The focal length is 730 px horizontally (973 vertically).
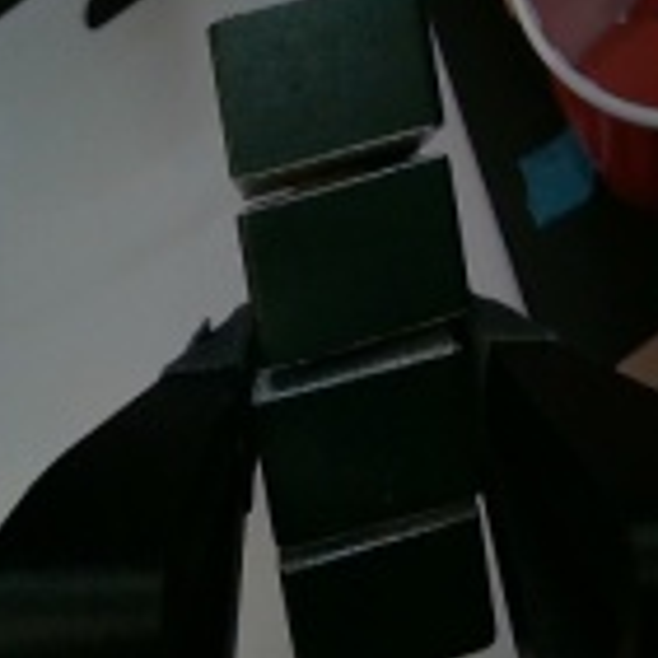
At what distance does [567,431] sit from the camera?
0.091 meters

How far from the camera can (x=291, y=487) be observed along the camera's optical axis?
11.7cm

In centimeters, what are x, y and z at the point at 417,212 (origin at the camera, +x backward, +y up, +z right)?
(-11.5, 1.4, 1.4)

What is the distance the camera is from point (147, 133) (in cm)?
39.8

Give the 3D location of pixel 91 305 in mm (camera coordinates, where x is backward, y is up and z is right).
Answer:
(-388, 10, -127)

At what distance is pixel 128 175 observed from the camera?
0.397m

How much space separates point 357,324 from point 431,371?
0.013 m

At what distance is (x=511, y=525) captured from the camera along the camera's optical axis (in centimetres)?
11.7

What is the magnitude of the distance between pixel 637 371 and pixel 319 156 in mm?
199

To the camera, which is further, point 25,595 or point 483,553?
point 483,553

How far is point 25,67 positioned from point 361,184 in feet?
1.292

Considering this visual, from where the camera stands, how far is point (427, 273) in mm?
116

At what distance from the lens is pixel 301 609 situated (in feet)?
0.385

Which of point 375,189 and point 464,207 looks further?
point 464,207

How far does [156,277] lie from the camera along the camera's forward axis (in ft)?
1.239

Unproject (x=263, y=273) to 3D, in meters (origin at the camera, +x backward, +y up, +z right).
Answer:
(-0.115, 0.007, -0.010)

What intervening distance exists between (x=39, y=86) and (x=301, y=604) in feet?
1.272

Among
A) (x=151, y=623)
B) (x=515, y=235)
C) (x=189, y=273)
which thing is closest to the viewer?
(x=151, y=623)

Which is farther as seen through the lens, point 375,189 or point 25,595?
point 375,189

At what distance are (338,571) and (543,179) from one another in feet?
0.736

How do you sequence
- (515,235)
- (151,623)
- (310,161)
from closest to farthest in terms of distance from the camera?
1. (151,623)
2. (310,161)
3. (515,235)

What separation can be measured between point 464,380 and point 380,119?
0.034 m

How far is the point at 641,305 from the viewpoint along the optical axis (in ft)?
0.934
